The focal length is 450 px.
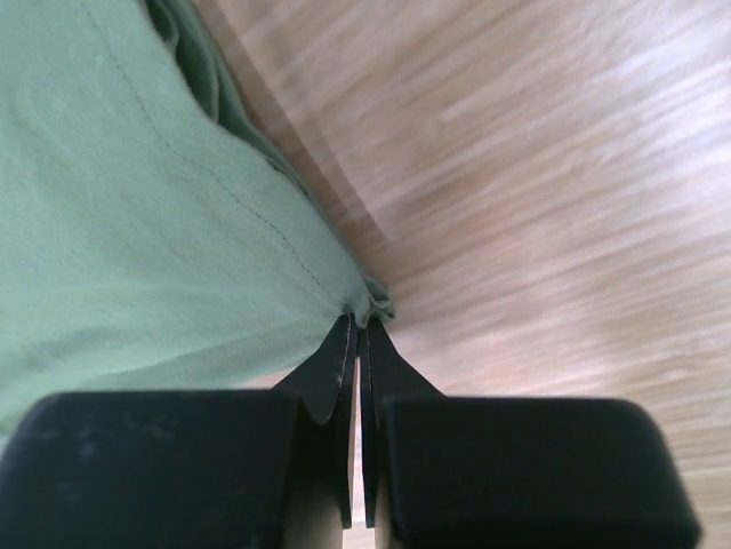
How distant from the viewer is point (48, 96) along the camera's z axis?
13.4 centimetres

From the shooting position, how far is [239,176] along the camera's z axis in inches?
5.28

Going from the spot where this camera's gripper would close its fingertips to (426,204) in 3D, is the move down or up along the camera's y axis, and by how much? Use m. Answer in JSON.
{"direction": "up", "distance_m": 0.038}

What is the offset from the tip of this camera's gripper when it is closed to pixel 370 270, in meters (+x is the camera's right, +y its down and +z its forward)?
(0.004, -0.019, -0.008)

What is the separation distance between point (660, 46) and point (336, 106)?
0.075 metres

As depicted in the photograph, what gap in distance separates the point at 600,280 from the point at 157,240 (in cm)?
14.1

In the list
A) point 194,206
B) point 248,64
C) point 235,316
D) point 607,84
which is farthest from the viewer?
point 235,316

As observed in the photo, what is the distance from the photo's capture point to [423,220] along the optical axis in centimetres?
12.9

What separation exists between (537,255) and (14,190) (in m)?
0.179

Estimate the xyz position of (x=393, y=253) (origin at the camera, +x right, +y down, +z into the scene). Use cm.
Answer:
(0.8, -0.6, 13.7)

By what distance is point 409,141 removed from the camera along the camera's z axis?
11.9 cm

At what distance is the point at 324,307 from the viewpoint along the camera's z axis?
0.491 feet

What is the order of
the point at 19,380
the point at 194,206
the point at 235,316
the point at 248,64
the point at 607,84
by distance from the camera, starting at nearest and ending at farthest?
the point at 607,84
the point at 248,64
the point at 194,206
the point at 235,316
the point at 19,380

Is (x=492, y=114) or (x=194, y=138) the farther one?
(x=194, y=138)

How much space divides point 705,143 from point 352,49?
8.5cm

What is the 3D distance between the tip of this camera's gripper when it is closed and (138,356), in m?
0.111

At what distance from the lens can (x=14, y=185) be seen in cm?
15.7

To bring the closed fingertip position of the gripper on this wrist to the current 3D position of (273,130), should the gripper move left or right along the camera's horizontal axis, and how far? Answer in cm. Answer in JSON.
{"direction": "left", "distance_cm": 2.4}

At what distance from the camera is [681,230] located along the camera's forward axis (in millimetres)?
111

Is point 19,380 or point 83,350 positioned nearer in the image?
point 83,350

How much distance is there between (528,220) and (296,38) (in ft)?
0.252

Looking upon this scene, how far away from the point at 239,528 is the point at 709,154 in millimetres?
121

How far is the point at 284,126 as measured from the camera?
0.126 m

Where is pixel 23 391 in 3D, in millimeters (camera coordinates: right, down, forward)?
(-188, 64, 241)

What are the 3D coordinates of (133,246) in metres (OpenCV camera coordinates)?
(-0.083, -0.010, 0.158)

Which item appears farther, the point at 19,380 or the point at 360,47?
the point at 19,380

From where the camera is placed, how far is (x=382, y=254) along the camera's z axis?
5.42 inches
